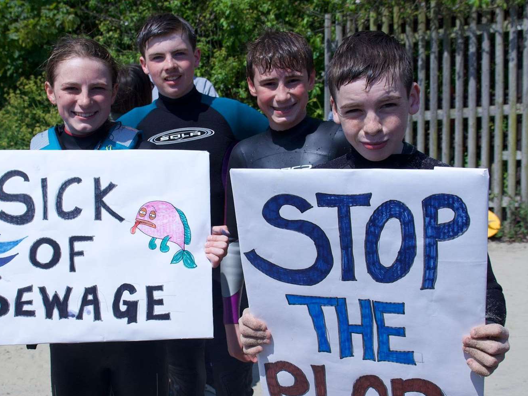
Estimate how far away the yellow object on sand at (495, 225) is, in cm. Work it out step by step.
Endpoints: (489, 210), (489, 238)
Physical size ~ 28.9 cm
Apparent size = 238 - 210 = 28 px
Focal length ~ 640 px
Depth = focal length * physical size / apparent size = 640 * 28.9 / 28 = 660.6 cm
